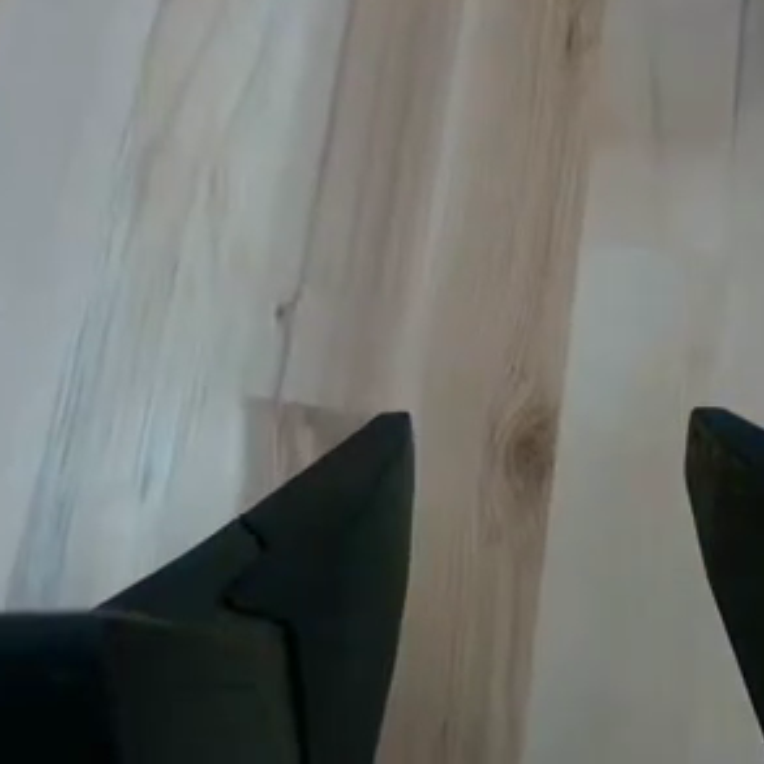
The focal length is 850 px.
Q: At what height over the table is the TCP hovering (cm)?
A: 12.0
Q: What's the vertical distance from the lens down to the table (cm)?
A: 22.9
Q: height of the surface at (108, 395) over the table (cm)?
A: 0.0
